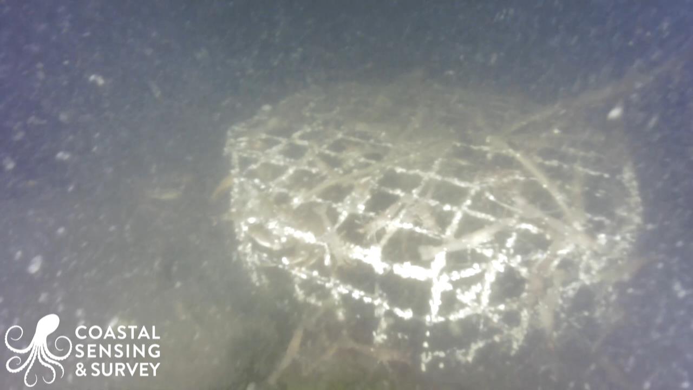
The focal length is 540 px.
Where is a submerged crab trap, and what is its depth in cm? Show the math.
Location: (437, 216)
Edge pixels: (233, 188), (631, 244)
Size in the image = sqrt((631 - 233)^2 + (244 - 188)^2) = 402 px
True size: about 88.0 cm
Depth = focal length * true size / size in the image = 540 * 88.0 / 402 = 118.2 cm
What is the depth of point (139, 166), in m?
1.127
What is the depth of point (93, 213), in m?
1.026
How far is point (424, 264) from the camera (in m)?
1.118
